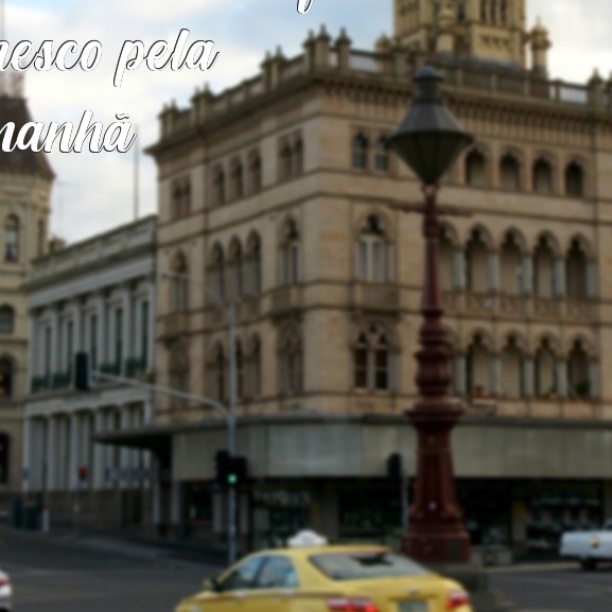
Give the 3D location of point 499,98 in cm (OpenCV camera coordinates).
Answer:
(683, -736, 5730)

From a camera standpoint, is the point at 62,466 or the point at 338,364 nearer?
the point at 338,364

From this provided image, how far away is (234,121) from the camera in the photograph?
59.4 meters

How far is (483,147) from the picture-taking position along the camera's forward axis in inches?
2253

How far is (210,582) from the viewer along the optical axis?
1861 centimetres

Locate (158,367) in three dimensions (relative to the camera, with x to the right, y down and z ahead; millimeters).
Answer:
(-5817, 2426, 64291)

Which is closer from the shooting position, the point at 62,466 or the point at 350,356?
the point at 350,356

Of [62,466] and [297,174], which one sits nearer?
[297,174]

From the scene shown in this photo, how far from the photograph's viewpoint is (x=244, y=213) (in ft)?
192

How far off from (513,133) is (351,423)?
1300 cm

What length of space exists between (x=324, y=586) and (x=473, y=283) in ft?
136

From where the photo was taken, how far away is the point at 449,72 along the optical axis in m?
57.3

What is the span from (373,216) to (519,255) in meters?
6.43

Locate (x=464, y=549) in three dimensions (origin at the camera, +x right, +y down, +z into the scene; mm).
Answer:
(2526, 3898, 25999)

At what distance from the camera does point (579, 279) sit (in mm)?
59540

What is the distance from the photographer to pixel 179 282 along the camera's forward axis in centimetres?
6340

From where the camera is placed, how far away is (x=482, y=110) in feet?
188

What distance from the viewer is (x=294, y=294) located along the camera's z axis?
5458cm

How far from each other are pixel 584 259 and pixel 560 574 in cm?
1607

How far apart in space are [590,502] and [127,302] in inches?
865

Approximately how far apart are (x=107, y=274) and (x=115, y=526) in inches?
427
